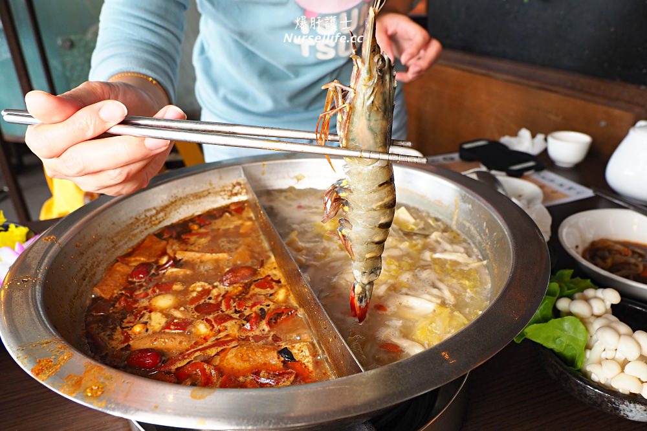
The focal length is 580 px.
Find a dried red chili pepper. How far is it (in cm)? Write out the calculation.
Pixel: (198, 375)
Edges: (175, 373), (219, 376)
Apparent size = sqrt((219 - 175)**2 + (376 - 373)**2) = 44 px
Real size ~ 3.4 cm
Distance = focal length * real size / apparent size = 580 * 3.4 / 44 = 44.8 cm
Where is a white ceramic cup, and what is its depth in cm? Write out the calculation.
Pixel: (568, 147)
Edges: (548, 151), (590, 143)
Apparent size = sqrt((590 - 548)**2 + (151 - 143)**2) = 43 px
Real size ~ 6.3 cm
Distance = focal length * real size / apparent size = 580 * 6.3 / 43 = 85.0 cm
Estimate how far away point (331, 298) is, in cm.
53.5
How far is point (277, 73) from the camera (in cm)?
74.2
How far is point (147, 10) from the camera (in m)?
0.59
